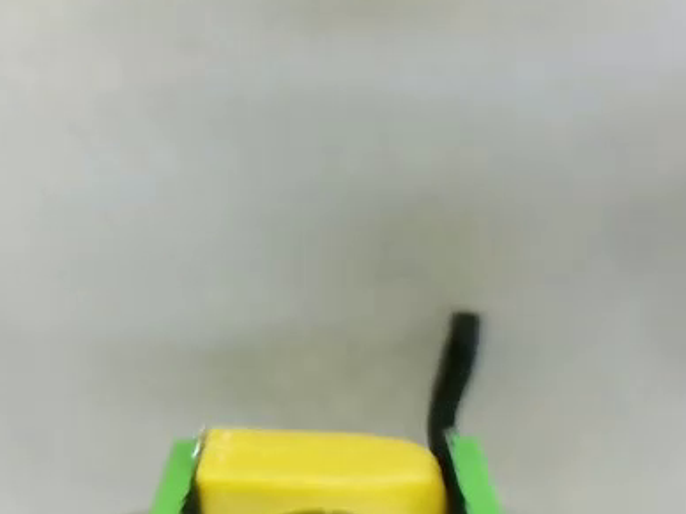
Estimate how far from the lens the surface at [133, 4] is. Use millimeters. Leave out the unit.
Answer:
160
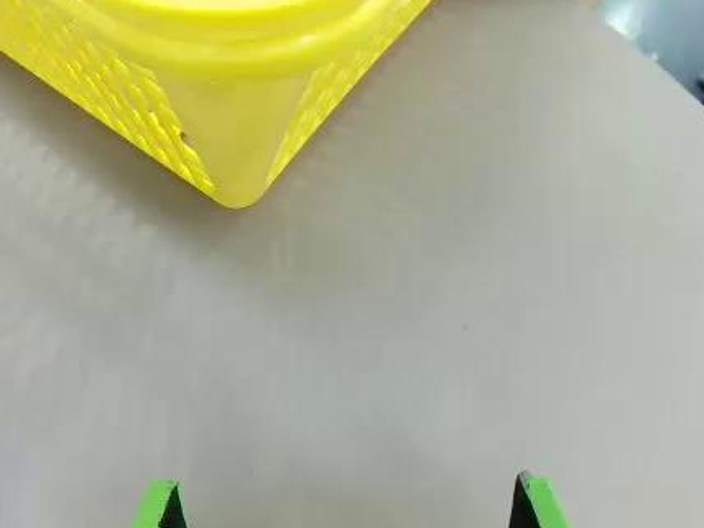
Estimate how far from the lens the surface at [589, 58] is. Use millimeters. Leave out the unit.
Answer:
321
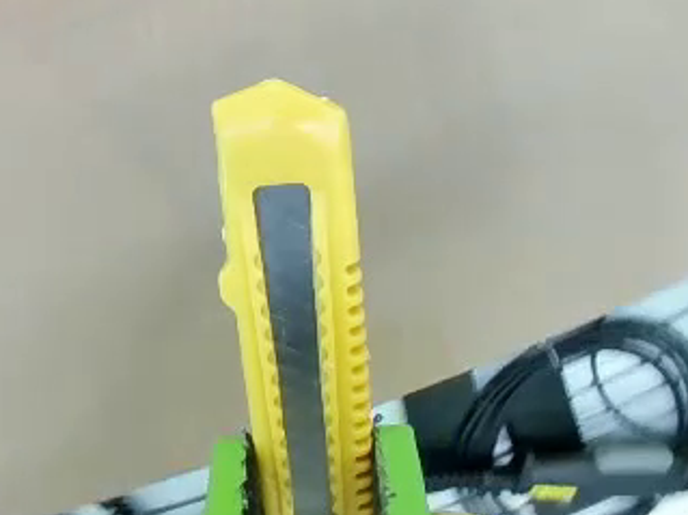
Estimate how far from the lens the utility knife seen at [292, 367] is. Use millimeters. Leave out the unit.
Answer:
127
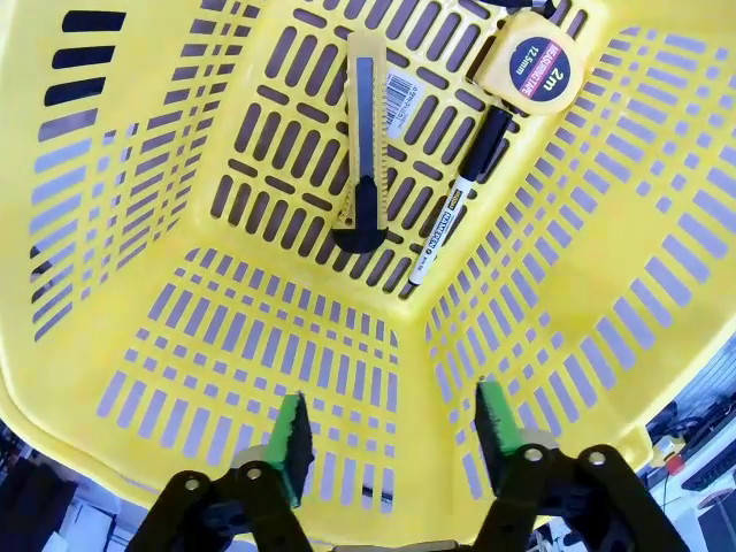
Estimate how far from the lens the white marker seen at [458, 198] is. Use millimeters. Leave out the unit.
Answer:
264
